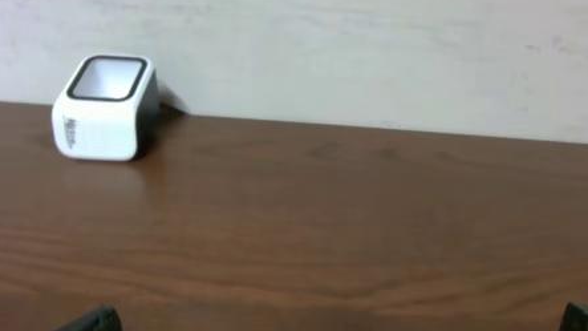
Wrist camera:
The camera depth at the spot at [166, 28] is fifty-eight centimetres.
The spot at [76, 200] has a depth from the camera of forty-four centimetres.
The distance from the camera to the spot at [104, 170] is forty-nine centimetres.
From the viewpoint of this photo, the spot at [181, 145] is fifty-five centimetres away.
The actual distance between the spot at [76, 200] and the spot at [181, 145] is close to fourteen centimetres.
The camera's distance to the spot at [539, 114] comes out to fifty-nine centimetres.
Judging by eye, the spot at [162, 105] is sixty-three centimetres from the camera.
